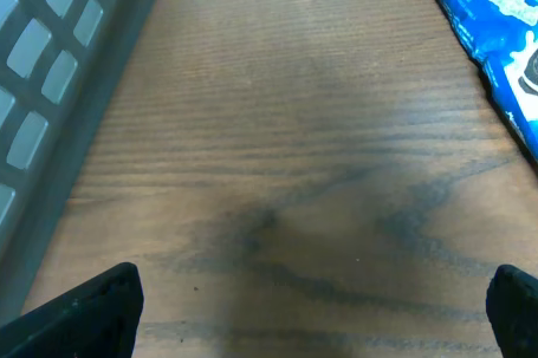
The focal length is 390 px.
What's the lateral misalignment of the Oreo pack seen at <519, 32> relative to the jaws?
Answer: Right: 108 millimeters
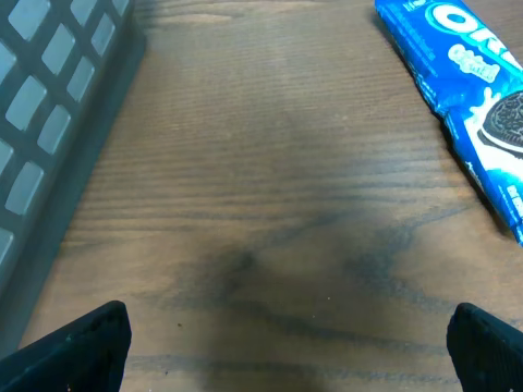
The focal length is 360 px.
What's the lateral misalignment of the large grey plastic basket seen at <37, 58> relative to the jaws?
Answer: Left: 119 millimeters
